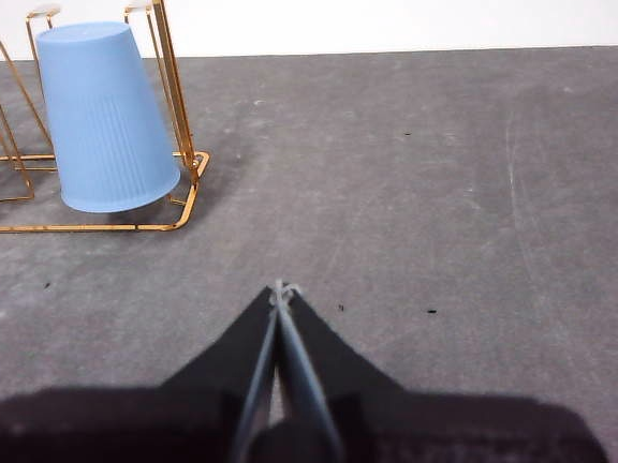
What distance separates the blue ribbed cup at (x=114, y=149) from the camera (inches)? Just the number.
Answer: 12.0
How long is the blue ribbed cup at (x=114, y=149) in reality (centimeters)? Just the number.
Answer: 11.7
